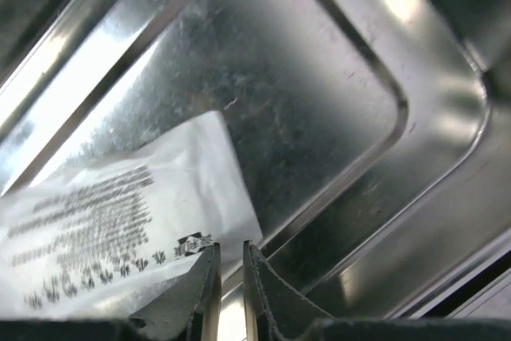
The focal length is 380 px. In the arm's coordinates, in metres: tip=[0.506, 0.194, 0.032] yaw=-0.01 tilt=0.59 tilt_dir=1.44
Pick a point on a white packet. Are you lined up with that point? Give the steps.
White packet: at (46, 251)
Going straight down, the gripper lands at: (230, 249)
Gap right in the image ≈ -0.072 m
Gap up in the image ≈ 0.001 m
Image right, in the arm's axes = (cos(yaw), sin(yaw)) = (cos(-0.01), sin(-0.01)) = (1.000, -0.010)
Image up, in the arm's axes = (-sin(yaw), cos(yaw)) = (0.010, 1.000)
Move = gap right × image right + gap up × image up = -0.072 × (1.000, -0.010) + 0.001 × (0.010, 1.000) = (-0.072, 0.002) m
Goal = tip + move = (0.506, 0.194) + (-0.072, 0.002) = (0.434, 0.196) m
Length of the move = √((-0.072)² + 0.002²) = 0.072 m
Lined up (within 0.02 m)? 0.072 ≥ 0.02, so no
